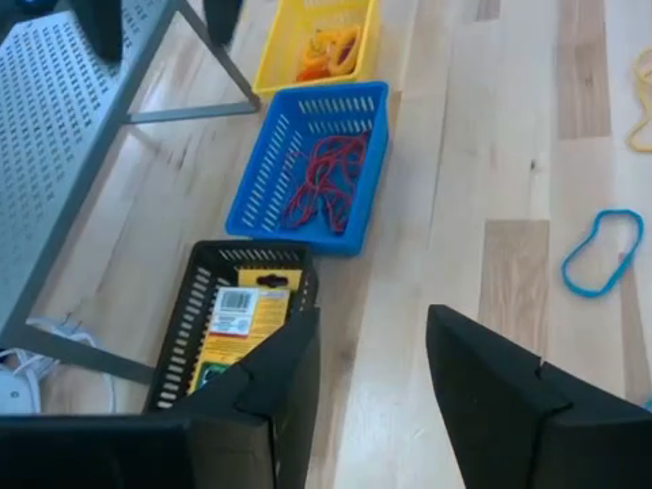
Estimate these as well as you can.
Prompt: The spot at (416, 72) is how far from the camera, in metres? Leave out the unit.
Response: 0.440

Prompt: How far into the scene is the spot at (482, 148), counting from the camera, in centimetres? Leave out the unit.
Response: 37.3

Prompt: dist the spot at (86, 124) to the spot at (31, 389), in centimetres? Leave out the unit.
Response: 26.6

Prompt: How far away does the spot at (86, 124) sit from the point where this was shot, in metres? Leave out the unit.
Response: 0.335

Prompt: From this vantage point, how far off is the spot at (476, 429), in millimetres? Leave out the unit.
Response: 78

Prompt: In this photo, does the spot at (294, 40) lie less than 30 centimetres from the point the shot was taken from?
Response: no

